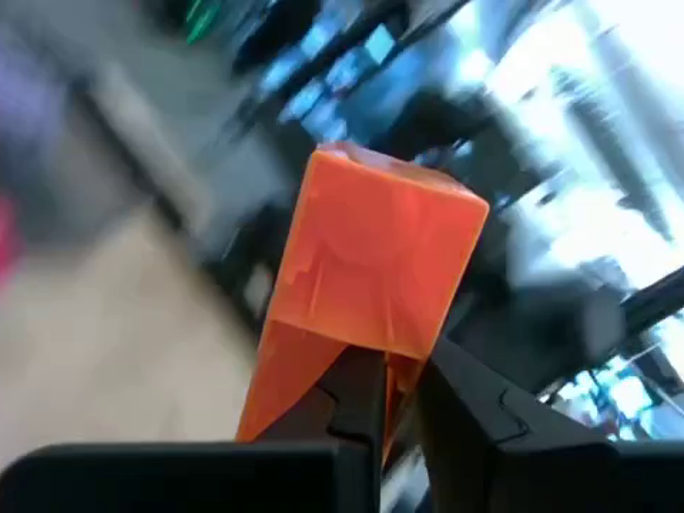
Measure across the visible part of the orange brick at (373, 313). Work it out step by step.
Physical size ≈ 3.3 cm
Edges: (274, 286), (439, 332)
Apparent size = √((439 - 274)² + (332 - 286)²) = 171 px
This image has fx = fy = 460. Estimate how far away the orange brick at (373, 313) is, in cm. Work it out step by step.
Distance = focal length × physical size / apparent size = 460 × 3.3 / 171 = 8.9 cm
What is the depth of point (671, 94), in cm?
349.1
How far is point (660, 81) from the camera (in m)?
3.513
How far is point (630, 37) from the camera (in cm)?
350.2
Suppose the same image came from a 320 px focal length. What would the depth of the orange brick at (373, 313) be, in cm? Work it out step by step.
Distance = focal length × physical size / apparent size = 320 × 3.3 / 171 = 6.2 cm
